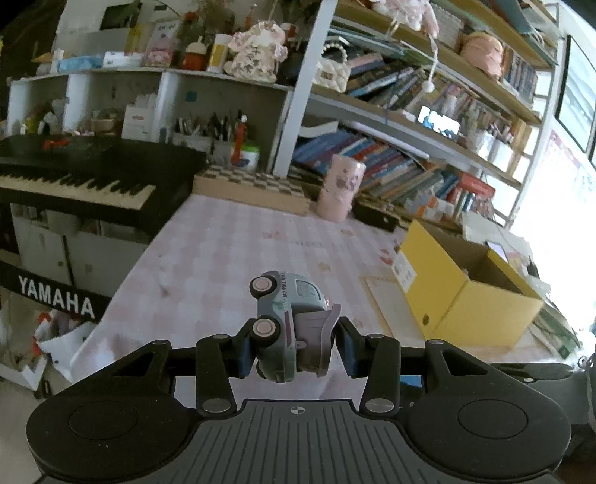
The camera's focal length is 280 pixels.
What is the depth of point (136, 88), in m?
0.794
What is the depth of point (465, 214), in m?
0.840
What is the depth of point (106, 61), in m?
0.553
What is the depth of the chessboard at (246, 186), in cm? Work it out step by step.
True span: about 27.8 cm
Opposite edges: (195, 176), (309, 199)
Span in pixels = sqrt((309 - 195)^2 + (199 - 176)^2) = 116 px
Distance from the camera = focal length * true span / span in pixels = 280 * 27.8 / 116 = 67.1 cm
